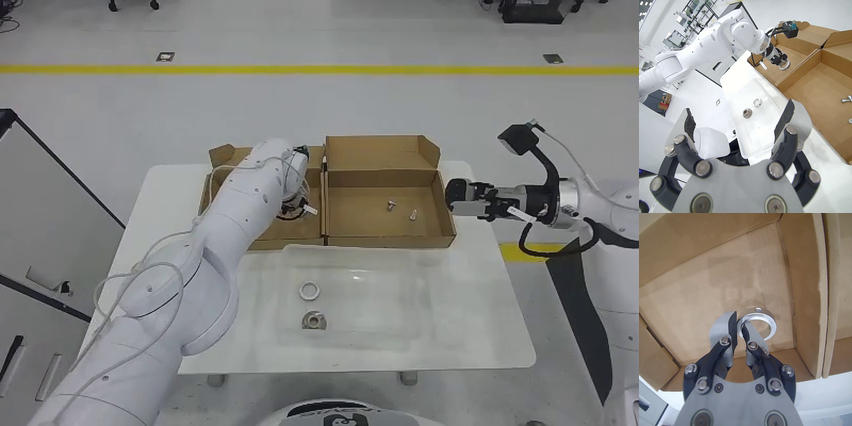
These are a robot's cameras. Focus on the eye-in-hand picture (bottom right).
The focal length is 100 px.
From the viewpoint of this photo, point <658, 222> is 6.9 centimetres away.
Relative to the camera, point <677, 219> sits at a depth of 7.4 centimetres.
Seen from the camera, of point <656, 381> and point <672, 246> the further one is point <656, 381>.
The picture puts point <838, 323> at a depth of 16.8 centimetres.
The estimated depth of point <660, 229> from the camera is 7.6 centimetres.
The z-distance from the camera to point <840, 307> is 15.7 centimetres.
The direct distance between point <677, 219> and point <660, 229> works out to 1.9 centimetres.
